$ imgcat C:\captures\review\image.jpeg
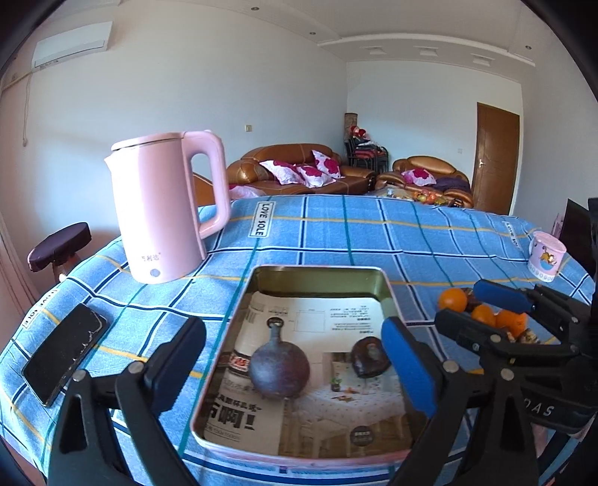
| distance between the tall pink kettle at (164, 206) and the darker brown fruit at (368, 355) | 30.3 cm |
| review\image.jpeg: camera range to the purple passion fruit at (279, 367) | 14.3 cm |
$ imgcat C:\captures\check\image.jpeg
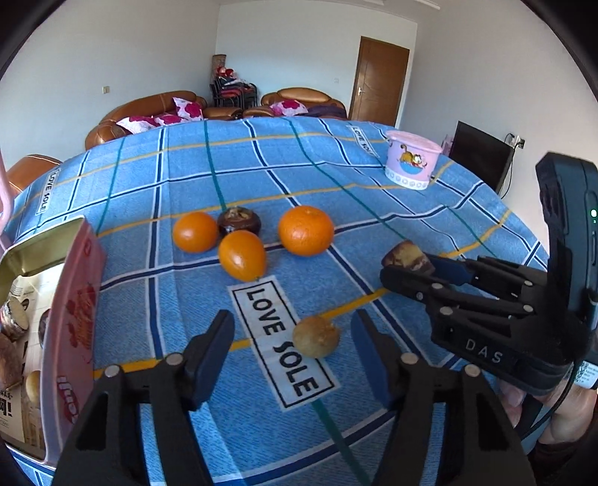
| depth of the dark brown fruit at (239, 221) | 19.2 cm |
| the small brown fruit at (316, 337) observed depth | 12.2 cm |
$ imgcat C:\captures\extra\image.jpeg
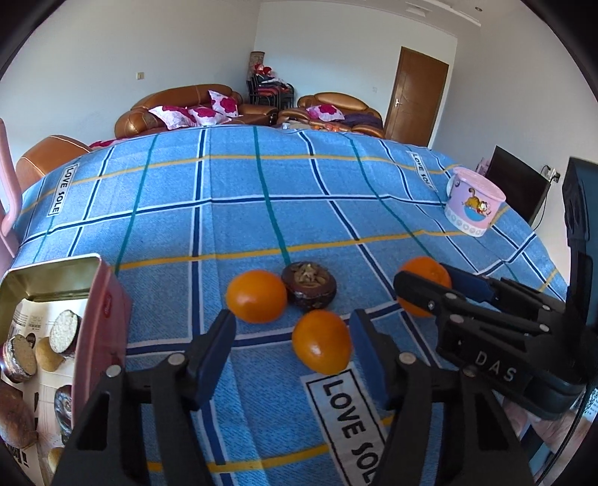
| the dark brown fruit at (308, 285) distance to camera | 15.5 cm |
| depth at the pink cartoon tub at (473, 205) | 25.5 cm |
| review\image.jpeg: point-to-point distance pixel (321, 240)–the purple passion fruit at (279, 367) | 26.9 cm |
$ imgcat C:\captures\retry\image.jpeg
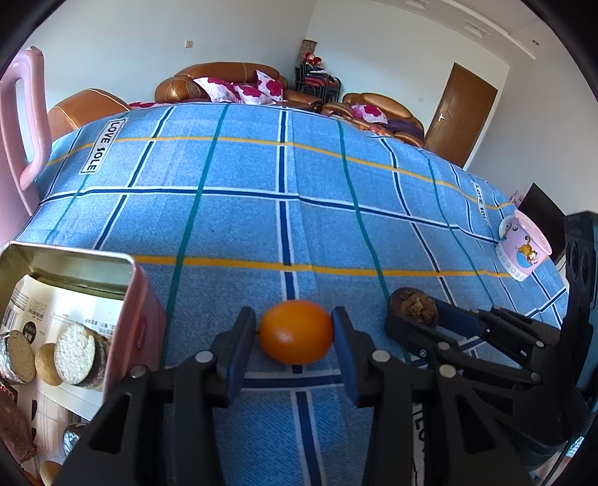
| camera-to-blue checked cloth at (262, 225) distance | 18.6 cm |
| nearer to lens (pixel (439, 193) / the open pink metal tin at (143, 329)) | the open pink metal tin at (143, 329) |
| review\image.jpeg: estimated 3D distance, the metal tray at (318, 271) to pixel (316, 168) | 284.0 cm |
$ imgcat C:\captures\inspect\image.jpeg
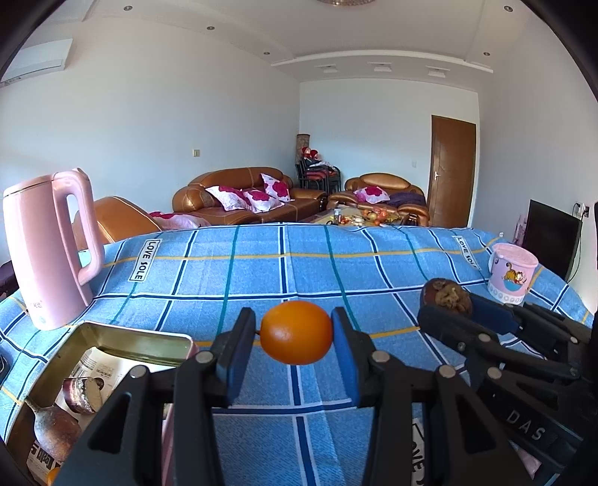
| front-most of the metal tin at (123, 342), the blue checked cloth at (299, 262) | the metal tin |
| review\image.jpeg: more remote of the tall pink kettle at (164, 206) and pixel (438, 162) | pixel (438, 162) |
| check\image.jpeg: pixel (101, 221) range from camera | 20.0 cm |
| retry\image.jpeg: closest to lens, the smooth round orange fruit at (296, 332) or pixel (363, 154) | the smooth round orange fruit at (296, 332) |
